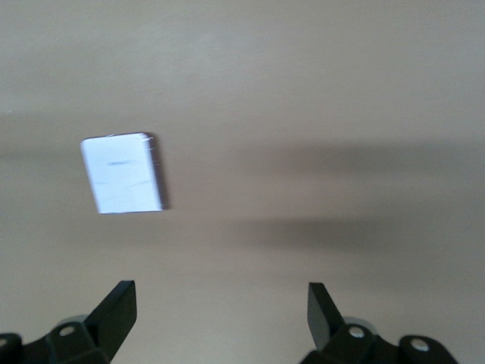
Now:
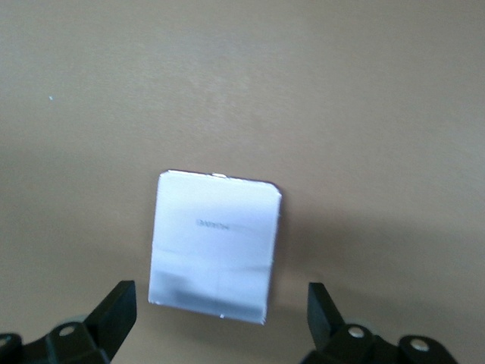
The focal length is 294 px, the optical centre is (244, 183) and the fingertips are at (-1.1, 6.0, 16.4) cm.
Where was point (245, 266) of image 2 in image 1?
[139, 182]
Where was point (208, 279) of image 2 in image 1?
[124, 193]
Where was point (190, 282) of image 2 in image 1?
[116, 197]
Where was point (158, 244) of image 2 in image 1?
[94, 181]
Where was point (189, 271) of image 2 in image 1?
[113, 191]
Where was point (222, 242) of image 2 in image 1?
[124, 171]
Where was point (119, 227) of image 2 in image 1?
[75, 178]
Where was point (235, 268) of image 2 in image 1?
[135, 184]
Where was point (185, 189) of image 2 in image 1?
[97, 147]
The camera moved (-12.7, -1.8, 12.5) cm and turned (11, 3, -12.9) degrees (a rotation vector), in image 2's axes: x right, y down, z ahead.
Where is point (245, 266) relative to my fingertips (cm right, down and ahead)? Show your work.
In image 1: (139, 182)
Lens distortion: small
Corrected for the turn = (139, 182) rotated by (-11, -3, 12.9) degrees = (117, 213)
Shift in x = 117 - 245 = -128 px
Pixels from centre = 117 - 244 = -127 px
Depth = (focal length * move right - pixels from centre * move ahead) / shift = (294 * (-12.7) - (-127) * 12.5) / (-128) = (-3733.8 - (-1587.5)) / (-128) = -2146.3 / (-128) = 16.8 cm
Right of the camera = (x - centre x) * depth / focal length = (245 - 244) * 16.8 / 294 = 0.1 cm
Down from the camera = (y - centre y) * depth / focal length = (266 - 183) * 16.8 / 294 = 4.7 cm
Offset = (right, down, depth) - fingertips = (0.1, 4.7, 16.8) - (-1.1, 6.0, 16.4) = (1.2, -1.3, 0.4) cm
If I closed now, would that point be between the fingertips? maybe
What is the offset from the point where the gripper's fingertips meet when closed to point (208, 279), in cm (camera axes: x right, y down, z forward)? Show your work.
In image 1: (124, 193)
Lens distortion: small
Corrected for the turn = (124, 193) rotated by (-11, -3, 12.9) degrees = (98, 221)
Shift in x = 98 - 208 = -110 px
Pixels from centre = 98 - 244 = -146 px
Depth = (focal length * move right - pixels from centre * move ahead) / shift = (294 * (-12.7) - (-146) * 12.5) / (-110) = (-3733.8 - (-1825)) / (-110) = -1908.8 / (-110) = 17.4 cm
Right of the camera = (x - centre x) * depth / focal length = (208 - 244) * 17.4 / 294 = -2.1 cm
Down from the camera = (y - centre y) * depth / focal length = (279 - 183) * 17.4 / 294 = 5.7 cm
Offset = (right, down, depth) - fingertips = (-2.1, 5.7, 17.4) - (-1.1, 6.0, 16.4) = (-1.0, -0.3, 1.0) cm
If I closed now, would that point be between the fingertips? maybe
